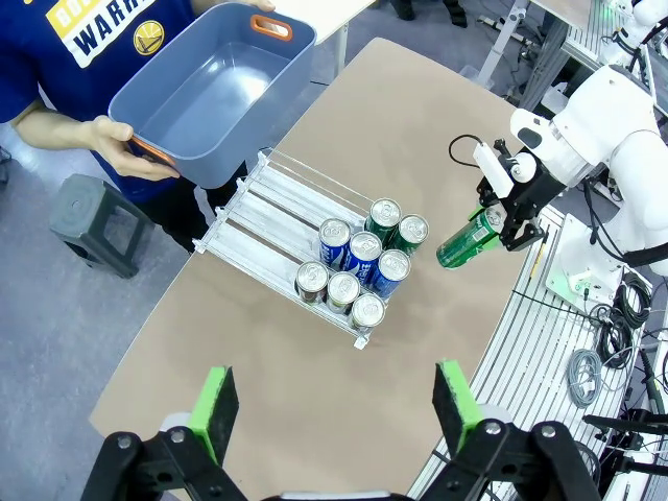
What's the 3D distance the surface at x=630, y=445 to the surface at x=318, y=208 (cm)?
87.2 centimeters
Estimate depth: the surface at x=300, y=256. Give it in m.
0.714 meters
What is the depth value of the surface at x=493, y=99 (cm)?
85.0 centimeters
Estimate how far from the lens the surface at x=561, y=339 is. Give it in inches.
27.0 inches
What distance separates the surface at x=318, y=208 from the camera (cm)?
74.2 centimeters
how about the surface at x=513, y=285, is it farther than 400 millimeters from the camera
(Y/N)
Y
